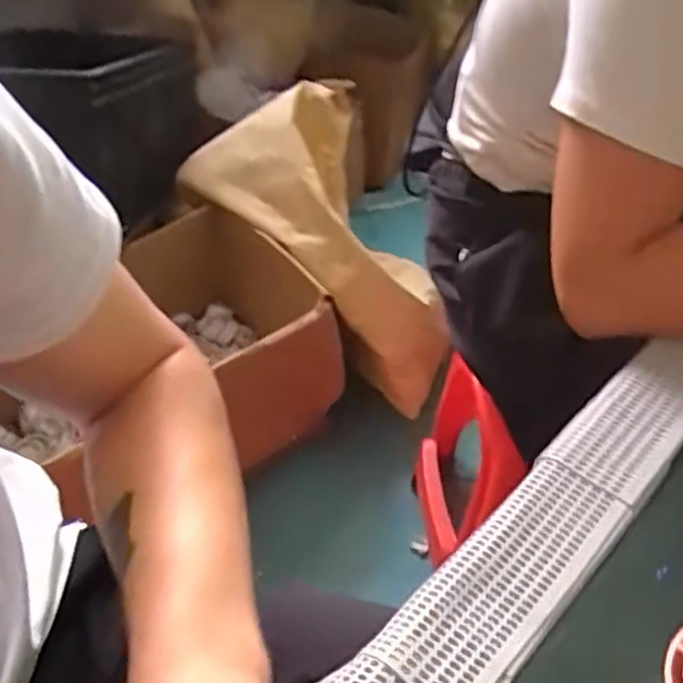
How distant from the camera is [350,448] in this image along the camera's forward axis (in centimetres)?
136.3

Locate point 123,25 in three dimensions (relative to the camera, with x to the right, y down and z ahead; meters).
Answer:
(-0.421, -0.611, 1.413)

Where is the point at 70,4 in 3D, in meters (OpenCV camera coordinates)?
(-0.528, -0.658, 1.427)

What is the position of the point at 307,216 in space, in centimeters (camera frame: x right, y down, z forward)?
(-5.8, -21.2, 124.3)

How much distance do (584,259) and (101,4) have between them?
49.58 inches

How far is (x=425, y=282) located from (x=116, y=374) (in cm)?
100.2

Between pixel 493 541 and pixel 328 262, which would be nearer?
pixel 493 541

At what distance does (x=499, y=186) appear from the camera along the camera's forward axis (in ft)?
2.325

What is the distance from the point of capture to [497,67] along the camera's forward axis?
64.0cm

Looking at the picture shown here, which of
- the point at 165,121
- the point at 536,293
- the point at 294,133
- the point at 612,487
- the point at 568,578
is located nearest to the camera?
the point at 568,578

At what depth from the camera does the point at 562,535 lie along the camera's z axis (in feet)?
1.339

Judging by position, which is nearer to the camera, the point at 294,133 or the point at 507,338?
the point at 507,338

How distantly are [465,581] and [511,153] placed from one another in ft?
1.407

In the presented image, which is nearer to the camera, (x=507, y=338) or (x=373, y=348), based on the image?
(x=507, y=338)

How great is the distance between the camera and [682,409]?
47.2 cm

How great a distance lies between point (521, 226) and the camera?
27.10 inches

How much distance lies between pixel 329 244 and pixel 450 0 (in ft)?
2.689

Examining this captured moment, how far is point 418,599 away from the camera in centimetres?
38.4

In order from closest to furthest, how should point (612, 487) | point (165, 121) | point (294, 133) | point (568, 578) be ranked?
point (568, 578)
point (612, 487)
point (294, 133)
point (165, 121)

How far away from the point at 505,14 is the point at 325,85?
71.9 cm

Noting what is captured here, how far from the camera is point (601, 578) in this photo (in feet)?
1.298

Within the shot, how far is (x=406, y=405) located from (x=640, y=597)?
0.998m

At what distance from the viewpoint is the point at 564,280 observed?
0.518 m
